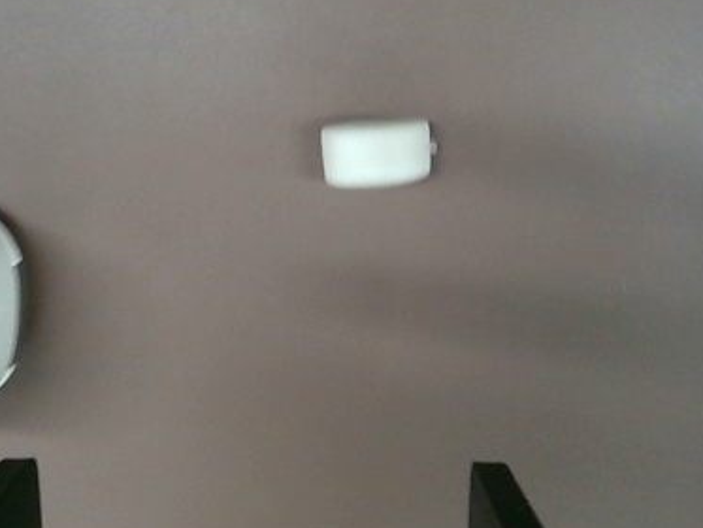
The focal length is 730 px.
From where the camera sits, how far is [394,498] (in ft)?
1.654

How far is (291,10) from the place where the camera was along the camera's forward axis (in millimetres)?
421

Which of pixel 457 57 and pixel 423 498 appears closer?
pixel 457 57

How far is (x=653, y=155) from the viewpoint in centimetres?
44.9

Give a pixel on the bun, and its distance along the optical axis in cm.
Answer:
(377, 155), 40.7 cm

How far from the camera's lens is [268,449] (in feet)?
1.616

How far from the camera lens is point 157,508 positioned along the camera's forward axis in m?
0.502

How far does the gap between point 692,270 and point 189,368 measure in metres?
0.324

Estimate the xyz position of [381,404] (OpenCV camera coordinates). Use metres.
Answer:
(0.019, 0.092, 0.486)

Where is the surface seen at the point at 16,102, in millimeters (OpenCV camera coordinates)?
(-206, -99, 429)

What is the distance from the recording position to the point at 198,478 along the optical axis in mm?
497

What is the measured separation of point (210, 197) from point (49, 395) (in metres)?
0.175

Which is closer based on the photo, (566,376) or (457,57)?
(457,57)

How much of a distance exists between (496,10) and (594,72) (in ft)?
0.226

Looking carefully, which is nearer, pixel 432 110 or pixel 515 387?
pixel 432 110

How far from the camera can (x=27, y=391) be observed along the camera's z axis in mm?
478

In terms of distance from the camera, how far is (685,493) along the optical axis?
0.508 meters

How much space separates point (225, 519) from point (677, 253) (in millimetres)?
344
